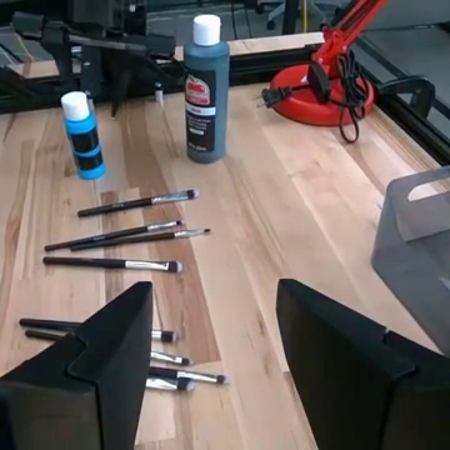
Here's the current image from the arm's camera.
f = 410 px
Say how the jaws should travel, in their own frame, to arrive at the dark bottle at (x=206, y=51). right 12 mm / up 77 mm / forward 354 mm
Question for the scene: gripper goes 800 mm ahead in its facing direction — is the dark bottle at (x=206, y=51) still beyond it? no
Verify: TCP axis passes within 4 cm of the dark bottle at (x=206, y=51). no
